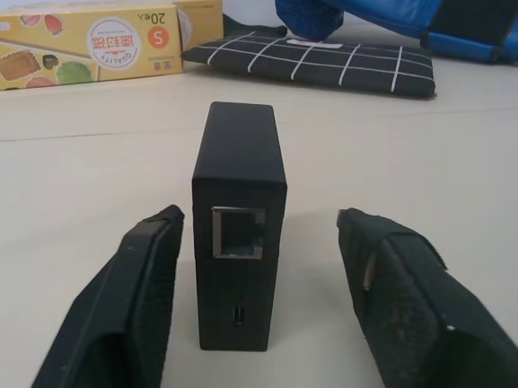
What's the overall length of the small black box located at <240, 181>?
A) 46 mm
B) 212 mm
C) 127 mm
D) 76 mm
D) 76 mm
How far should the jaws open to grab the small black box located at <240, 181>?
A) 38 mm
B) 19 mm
B) 19 mm
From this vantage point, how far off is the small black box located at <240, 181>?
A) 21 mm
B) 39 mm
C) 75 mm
C) 75 mm
